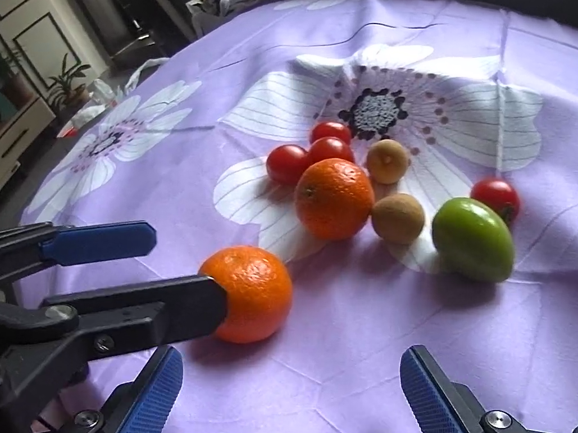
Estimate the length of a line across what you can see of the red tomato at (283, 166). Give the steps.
Real size ≈ 2.7 cm
Endpoints: (274, 180), (298, 146)
Size in the image = √((298 − 274)² + (180 − 146)²) = 42 px
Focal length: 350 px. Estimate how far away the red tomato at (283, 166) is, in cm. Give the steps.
Distance from the camera = focal length × real size / size in the image = 350 × 2.7 / 42 = 22.5 cm
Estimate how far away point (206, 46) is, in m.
0.457
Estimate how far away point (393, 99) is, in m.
0.220
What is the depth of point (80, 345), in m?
0.068
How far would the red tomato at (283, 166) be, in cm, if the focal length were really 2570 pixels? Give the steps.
Distance from the camera = focal length × real size / size in the image = 2570 × 2.7 / 42 = 165.2 cm
